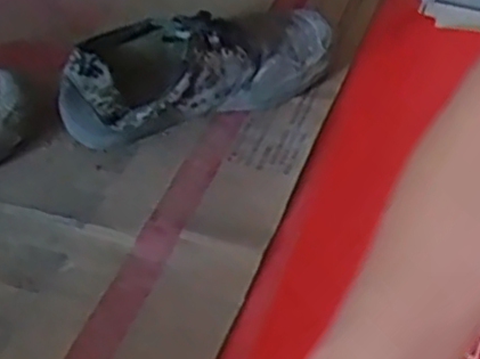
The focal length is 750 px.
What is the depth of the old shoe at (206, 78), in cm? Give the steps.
Opposite edges: (58, 102), (331, 32)
Physical size parallel to the image plane ≈ 26.2 cm
Size in the image = √((331 - 58)² + (102 - 32)²) = 282 px
Distance from the camera = focal length × physical size / size in the image = 750 × 26.2 / 282 = 69.7 cm
